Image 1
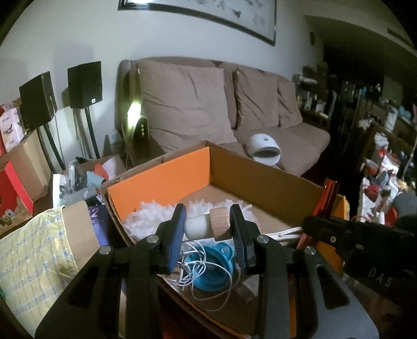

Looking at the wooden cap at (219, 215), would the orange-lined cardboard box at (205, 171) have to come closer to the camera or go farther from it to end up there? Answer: closer
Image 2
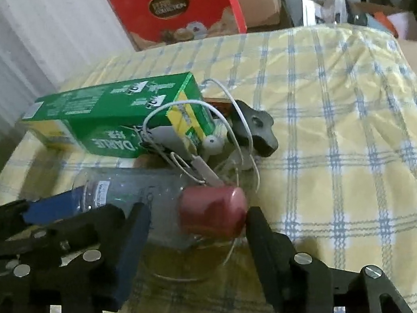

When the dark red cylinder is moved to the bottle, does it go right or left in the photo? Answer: left
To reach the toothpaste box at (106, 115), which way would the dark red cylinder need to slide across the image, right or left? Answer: left
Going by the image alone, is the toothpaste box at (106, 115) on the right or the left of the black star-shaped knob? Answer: left
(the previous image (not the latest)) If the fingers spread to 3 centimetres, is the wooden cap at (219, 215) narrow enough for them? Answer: yes
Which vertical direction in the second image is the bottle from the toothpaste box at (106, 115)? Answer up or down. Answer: down
